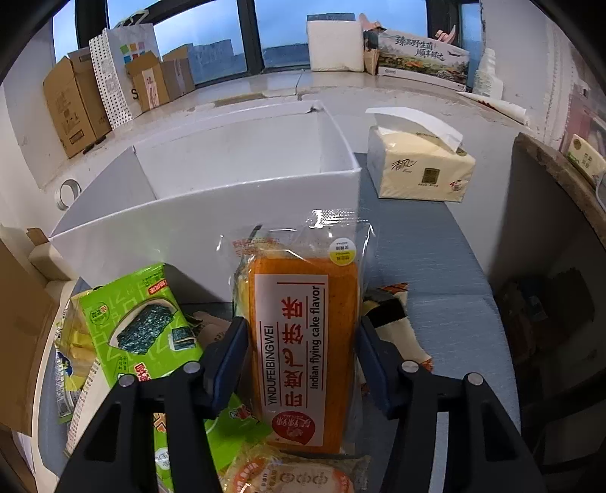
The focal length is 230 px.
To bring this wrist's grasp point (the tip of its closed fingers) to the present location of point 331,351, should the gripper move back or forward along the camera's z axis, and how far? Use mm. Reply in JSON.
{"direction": "back", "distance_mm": 31}

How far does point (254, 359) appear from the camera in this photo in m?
0.104

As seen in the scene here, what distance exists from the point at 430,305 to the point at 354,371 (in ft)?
0.412

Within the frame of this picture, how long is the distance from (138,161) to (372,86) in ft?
1.316

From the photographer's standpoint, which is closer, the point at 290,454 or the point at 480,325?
the point at 290,454

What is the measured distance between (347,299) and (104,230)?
171mm

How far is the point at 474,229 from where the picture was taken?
1.572ft

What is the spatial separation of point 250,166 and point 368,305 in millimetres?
265

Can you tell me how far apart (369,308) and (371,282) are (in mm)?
90

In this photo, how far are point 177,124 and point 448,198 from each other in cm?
46.2

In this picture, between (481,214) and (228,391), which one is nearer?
(228,391)

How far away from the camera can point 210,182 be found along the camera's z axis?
319 mm

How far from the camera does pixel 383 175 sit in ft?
0.842

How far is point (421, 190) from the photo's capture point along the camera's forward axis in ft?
0.860

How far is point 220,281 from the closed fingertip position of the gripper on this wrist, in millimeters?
87

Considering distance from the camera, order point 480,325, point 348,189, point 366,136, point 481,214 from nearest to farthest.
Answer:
1. point 348,189
2. point 480,325
3. point 366,136
4. point 481,214

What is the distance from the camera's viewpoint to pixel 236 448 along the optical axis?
9.4 cm

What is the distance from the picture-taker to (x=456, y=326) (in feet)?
0.549

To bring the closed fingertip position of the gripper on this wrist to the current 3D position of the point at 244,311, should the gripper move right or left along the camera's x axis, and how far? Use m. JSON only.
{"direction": "left", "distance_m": 0.027}

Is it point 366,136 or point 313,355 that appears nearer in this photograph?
point 313,355

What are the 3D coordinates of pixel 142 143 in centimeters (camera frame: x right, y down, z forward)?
(-23.0, -17.6, 25.3)

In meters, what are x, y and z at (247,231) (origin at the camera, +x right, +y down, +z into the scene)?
(-0.031, -0.019, 0.140)

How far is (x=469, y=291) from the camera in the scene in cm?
18.7

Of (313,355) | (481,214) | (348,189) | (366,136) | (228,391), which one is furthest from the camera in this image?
(481,214)

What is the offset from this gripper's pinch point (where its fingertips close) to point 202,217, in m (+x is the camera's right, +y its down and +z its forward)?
(-0.059, -0.063, 0.001)

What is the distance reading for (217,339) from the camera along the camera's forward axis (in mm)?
156

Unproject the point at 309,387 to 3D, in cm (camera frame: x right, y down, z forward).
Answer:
(0.5, 6.0, 10.1)
